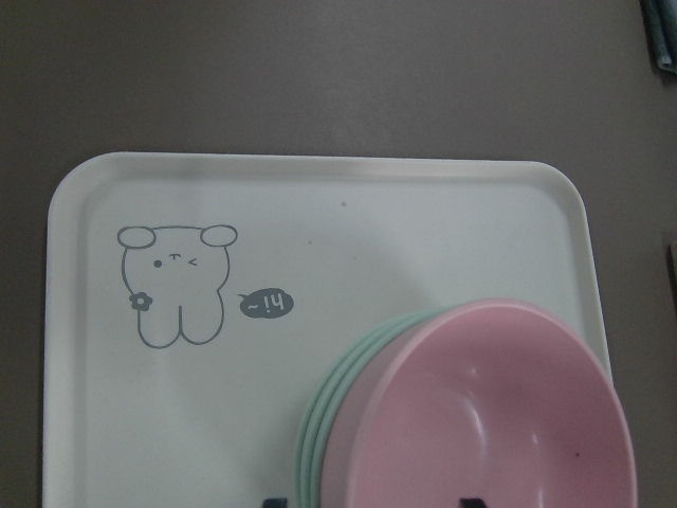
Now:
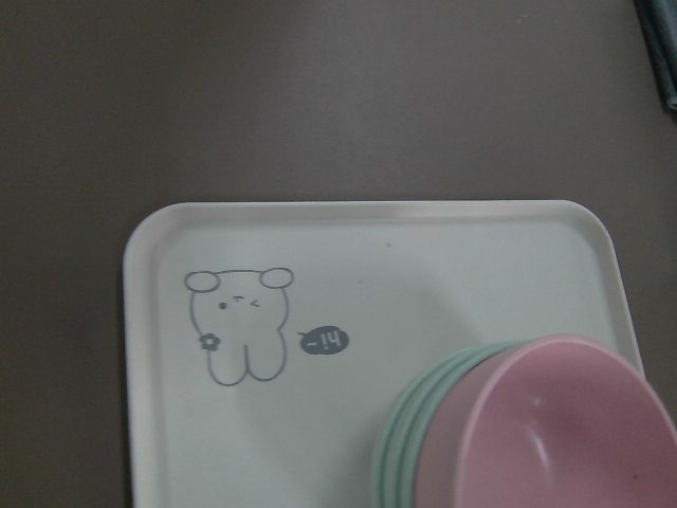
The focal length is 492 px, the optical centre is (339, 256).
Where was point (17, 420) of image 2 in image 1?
out of view
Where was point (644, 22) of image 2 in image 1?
out of view
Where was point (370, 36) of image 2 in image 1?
out of view
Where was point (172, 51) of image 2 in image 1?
out of view
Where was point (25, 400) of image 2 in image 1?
out of view
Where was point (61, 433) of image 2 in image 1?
out of view
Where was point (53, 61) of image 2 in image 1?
out of view
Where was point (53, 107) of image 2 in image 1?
out of view
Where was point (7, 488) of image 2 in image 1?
out of view
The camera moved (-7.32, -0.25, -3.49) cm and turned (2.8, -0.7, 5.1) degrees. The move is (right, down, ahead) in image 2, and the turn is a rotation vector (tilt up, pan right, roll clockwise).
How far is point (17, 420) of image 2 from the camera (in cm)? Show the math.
Same point in image 1: out of view, so can't triangulate
Estimated depth ≈ 24.1 cm
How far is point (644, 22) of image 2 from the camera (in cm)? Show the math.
Same point in image 1: out of view, so can't triangulate
Estimated depth ≈ 41.2 cm
